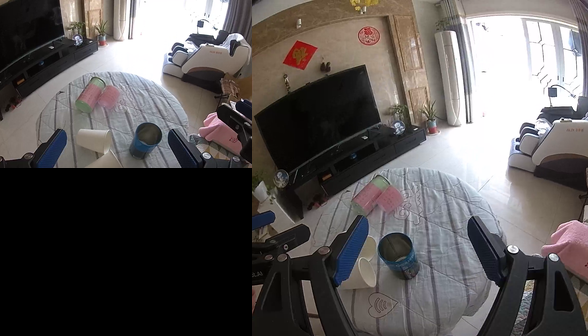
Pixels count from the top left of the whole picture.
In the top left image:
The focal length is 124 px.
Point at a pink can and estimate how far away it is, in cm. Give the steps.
Position in the image: (109, 96)
Edges: (103, 107), (116, 87)
Size in the image = sqrt((116 - 103)^2 + (107 - 87)^2) = 24 px
Actual size: about 8.7 cm
Depth = focal length * actual size / size in the image = 124 * 8.7 / 24 = 44.9 cm
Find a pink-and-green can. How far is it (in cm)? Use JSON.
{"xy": [90, 94], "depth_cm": 42.7}
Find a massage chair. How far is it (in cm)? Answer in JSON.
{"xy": [209, 58], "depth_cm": 125.3}
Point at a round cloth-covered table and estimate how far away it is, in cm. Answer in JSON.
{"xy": [139, 90], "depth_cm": 53.1}
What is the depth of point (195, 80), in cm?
161.0
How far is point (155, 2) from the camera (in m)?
2.47
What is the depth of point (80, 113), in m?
0.44
